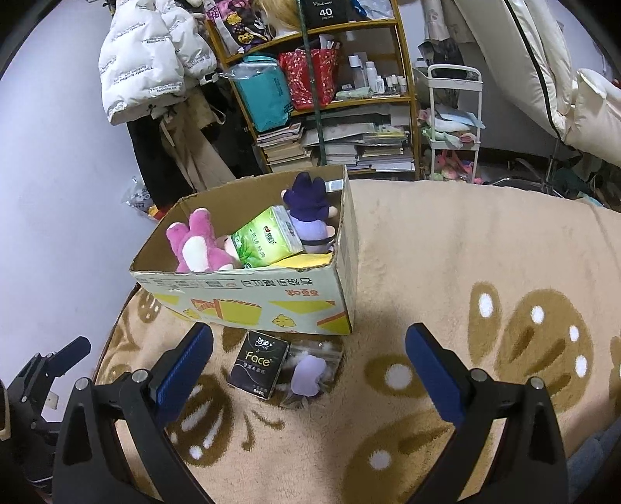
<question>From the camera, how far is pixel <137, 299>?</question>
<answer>37.6 centimetres.</answer>
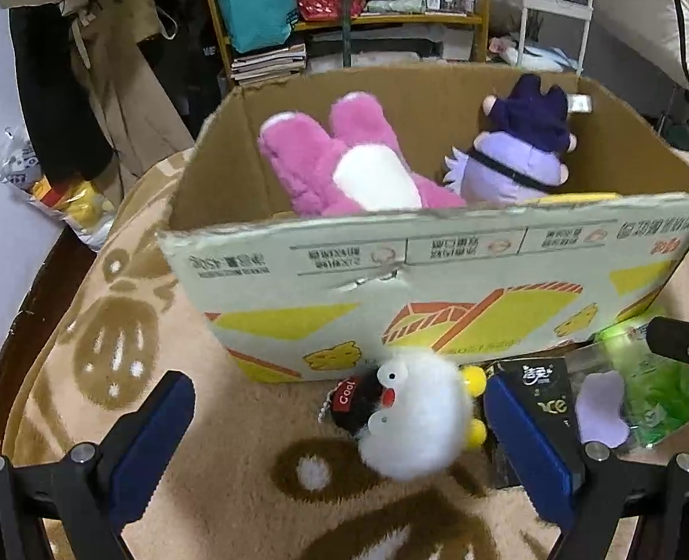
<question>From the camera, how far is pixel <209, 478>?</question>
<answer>16.3 centimetres.</answer>
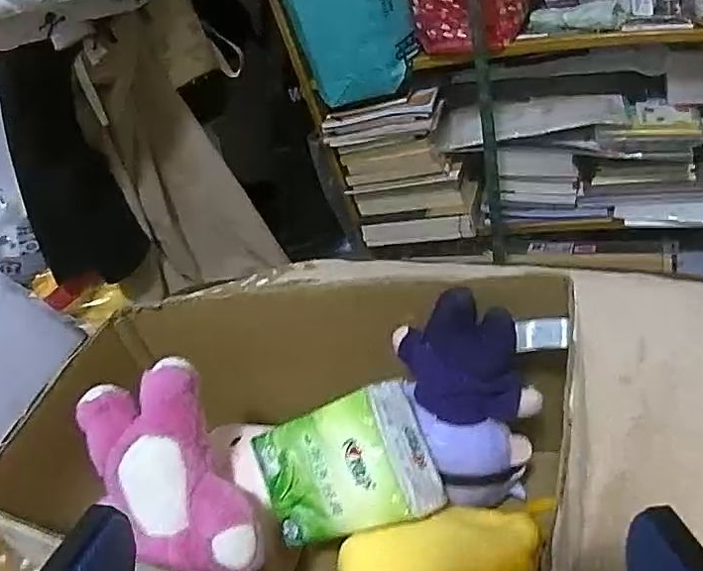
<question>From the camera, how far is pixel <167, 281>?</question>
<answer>111.3 centimetres.</answer>
